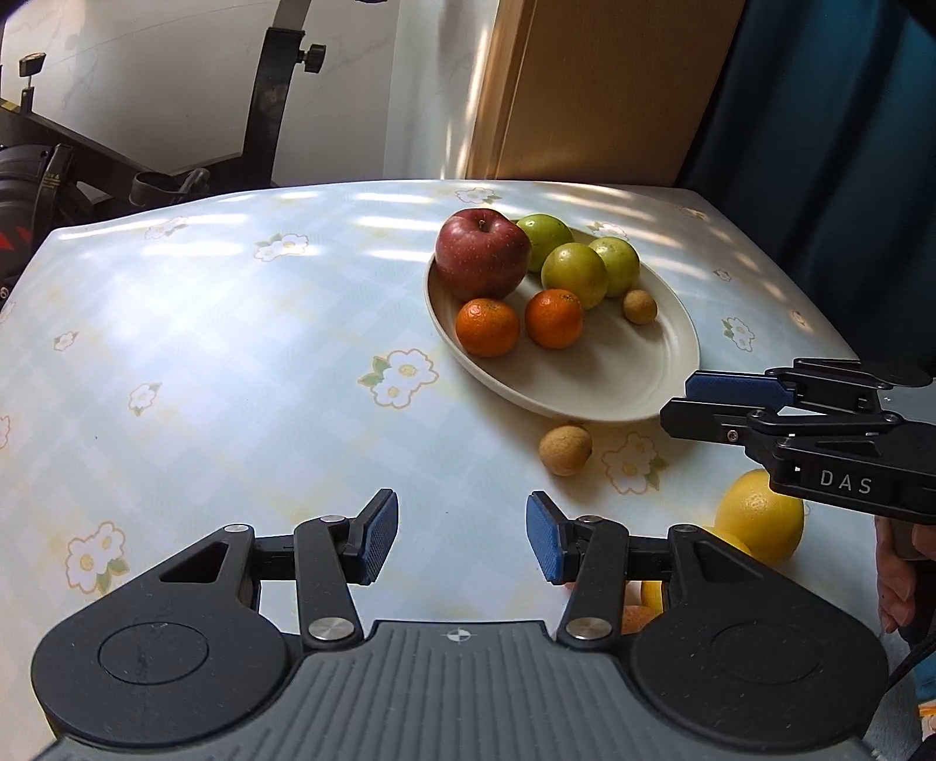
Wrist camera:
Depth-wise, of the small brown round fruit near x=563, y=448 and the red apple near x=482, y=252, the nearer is the small brown round fruit.
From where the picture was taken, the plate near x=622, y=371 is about 28.0 cm away.
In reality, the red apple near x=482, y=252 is 6.0 cm wide.
